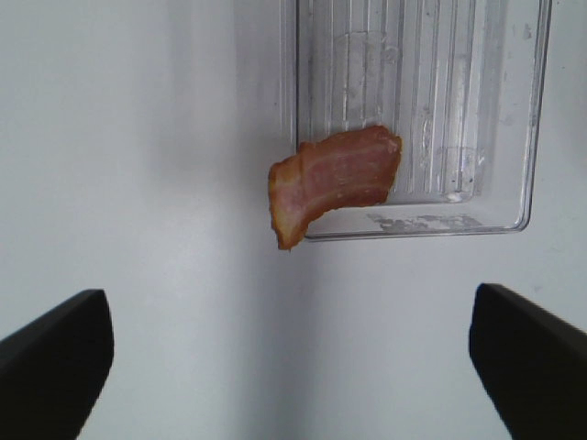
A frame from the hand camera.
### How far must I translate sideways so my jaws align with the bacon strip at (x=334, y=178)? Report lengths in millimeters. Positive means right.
28

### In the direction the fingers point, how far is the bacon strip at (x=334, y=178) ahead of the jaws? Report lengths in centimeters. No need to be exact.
16

